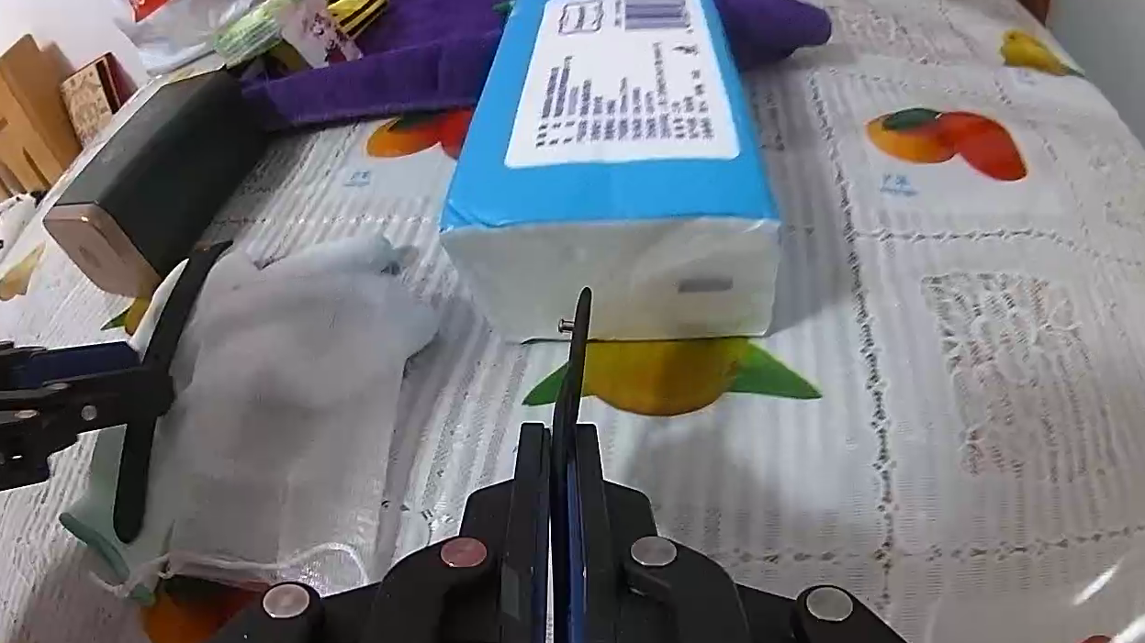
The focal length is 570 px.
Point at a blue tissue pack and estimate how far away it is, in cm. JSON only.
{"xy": [609, 161], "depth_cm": 14.6}
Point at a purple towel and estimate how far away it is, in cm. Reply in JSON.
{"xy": [431, 50], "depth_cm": 26.3}
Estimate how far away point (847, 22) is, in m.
0.294
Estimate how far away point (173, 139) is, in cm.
23.5
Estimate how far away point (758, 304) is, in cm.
15.7
